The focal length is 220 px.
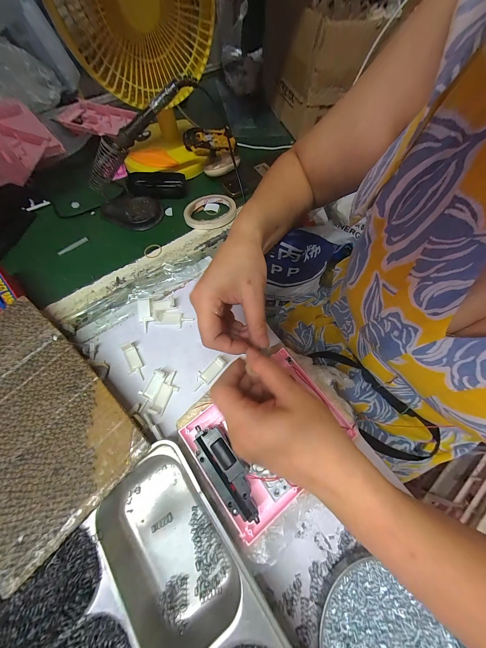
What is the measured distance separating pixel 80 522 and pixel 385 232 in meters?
0.402

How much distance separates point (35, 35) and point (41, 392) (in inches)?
63.77

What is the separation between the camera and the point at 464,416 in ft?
0.627

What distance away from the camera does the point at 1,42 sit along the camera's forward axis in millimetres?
485

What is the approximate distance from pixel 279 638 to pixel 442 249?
0.343 m

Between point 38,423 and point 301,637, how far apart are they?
1.160 feet

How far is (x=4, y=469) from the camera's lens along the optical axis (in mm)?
237

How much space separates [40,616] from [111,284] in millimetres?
363

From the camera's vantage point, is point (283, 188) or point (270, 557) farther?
point (283, 188)

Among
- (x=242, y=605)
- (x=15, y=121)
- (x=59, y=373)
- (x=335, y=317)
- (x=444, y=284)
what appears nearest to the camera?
(x=444, y=284)

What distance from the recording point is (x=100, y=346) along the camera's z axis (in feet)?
1.105

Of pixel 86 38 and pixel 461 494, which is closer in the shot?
pixel 86 38

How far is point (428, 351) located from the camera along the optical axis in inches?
7.54

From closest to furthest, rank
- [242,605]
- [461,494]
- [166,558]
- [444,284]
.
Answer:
[444,284]
[242,605]
[166,558]
[461,494]

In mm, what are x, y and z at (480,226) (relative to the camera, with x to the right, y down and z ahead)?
(156, -64, 146)

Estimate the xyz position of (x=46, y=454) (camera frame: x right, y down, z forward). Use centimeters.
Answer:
(-21.3, 14.1, 24.1)

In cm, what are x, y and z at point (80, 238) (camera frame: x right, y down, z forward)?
(-29.8, -15.6, 40.6)

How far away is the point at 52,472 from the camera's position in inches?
9.21

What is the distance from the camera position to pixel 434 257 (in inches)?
6.74

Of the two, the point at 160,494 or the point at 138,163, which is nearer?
the point at 160,494

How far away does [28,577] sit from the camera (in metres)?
0.203

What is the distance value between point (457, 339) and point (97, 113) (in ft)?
2.780

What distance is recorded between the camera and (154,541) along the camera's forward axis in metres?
0.241
